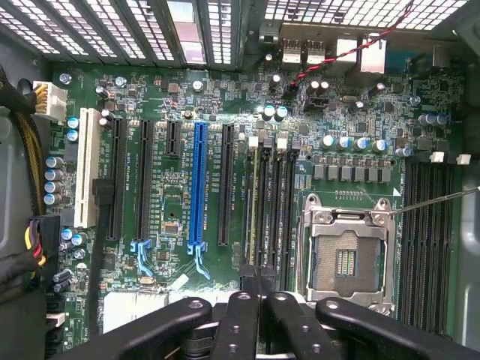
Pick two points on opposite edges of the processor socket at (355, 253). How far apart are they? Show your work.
Real size ~ 7.3 cm
Opposite edges: (300, 250), (392, 256)
Apparent size = sqrt((392 - 300)**2 + (256 - 250)**2) = 92 px
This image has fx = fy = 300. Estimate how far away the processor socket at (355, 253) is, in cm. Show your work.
Distance from the camera = focal length * real size / apparent size = 300 * 7.3 / 92 = 23.8 cm
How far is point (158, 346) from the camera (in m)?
0.086
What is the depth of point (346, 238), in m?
0.227
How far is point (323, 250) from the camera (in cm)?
22.7
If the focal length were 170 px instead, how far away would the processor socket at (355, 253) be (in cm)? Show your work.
Distance from the camera = focal length * real size / apparent size = 170 * 7.3 / 92 = 13.5 cm
